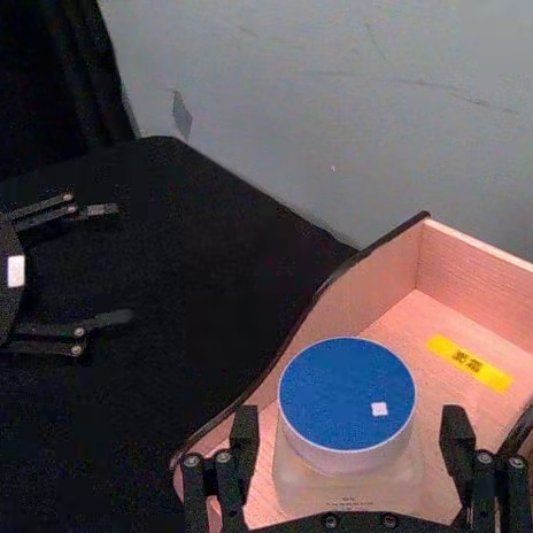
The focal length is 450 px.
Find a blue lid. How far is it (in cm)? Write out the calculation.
Position in the image: (346, 391)
Opposite edges: (279, 394), (414, 394)
Size in the image = 414 - 279 = 135 px
Real size ~ 4.9 cm
Depth = focal length * real size / size in the image = 450 * 4.9 / 135 = 16.3 cm
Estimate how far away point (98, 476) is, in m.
0.30
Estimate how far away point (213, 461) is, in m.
0.14
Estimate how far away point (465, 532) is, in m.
0.10
